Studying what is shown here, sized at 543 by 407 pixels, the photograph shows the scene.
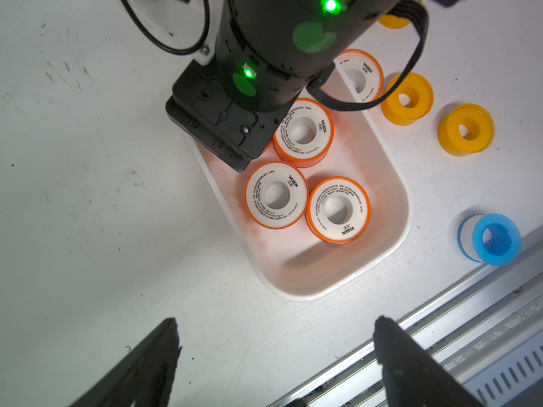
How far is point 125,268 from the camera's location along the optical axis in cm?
28.4

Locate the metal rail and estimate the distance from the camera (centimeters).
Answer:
[526,282], 25.5 centimeters

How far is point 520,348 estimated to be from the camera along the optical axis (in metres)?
0.248

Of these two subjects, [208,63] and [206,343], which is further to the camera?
[206,343]

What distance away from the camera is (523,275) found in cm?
25.5

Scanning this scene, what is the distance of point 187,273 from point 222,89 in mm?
207

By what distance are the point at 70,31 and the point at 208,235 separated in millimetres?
312

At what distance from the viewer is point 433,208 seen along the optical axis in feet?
0.875

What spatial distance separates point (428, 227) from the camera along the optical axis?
0.872 ft

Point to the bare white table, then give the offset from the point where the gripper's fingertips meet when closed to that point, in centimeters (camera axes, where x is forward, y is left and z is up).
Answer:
(67, 212), offset (19.8, 25.4, 4.0)

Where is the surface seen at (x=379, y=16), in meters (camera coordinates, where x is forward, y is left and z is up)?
(0.071, -0.035, 0.057)

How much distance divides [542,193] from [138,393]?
1.389 feet

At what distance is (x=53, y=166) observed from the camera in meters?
0.299

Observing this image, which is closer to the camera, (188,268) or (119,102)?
(188,268)

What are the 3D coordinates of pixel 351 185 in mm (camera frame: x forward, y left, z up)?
(249, -90, 19)

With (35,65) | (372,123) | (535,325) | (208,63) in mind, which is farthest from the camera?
(35,65)

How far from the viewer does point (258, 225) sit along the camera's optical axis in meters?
0.274

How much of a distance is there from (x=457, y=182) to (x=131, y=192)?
402 mm

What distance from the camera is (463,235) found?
256 mm
